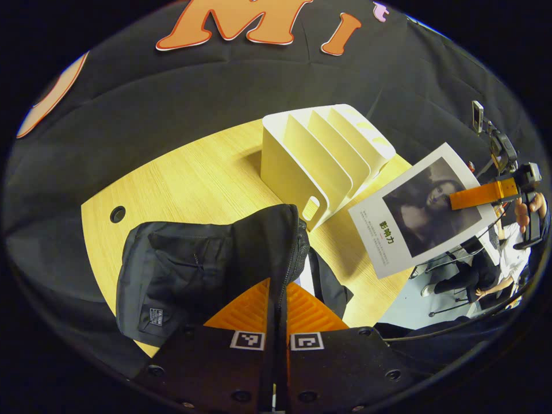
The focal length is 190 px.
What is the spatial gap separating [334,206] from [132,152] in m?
0.607

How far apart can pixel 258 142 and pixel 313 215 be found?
1.157 ft

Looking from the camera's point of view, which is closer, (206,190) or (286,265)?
(286,265)

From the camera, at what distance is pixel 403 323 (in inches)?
34.18

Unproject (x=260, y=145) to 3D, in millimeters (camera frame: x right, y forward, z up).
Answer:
(-53, 591, 239)

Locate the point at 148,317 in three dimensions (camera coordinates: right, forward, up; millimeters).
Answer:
(-243, 224, -238)

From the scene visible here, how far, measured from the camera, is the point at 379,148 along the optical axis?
46.8 centimetres

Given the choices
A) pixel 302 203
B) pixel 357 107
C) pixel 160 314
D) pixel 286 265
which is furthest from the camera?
pixel 357 107

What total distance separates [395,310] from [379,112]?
5.353 feet

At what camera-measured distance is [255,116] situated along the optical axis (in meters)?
0.615

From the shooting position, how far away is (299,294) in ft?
0.368

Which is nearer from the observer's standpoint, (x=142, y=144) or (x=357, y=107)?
(x=142, y=144)

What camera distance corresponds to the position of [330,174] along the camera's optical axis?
0.400m

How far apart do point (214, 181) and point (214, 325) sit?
46.9 cm

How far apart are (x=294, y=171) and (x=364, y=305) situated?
15.91 inches

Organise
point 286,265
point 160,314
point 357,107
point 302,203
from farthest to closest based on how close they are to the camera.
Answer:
point 357,107
point 302,203
point 160,314
point 286,265

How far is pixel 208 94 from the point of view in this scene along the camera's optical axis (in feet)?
1.314

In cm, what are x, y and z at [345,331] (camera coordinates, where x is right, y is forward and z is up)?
(3.2, 6.1, -6.4)

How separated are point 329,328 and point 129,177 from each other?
2.185ft

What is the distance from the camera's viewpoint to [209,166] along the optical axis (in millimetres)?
520

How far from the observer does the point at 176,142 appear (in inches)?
19.73

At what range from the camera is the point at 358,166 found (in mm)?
423

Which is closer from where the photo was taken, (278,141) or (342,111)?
(278,141)
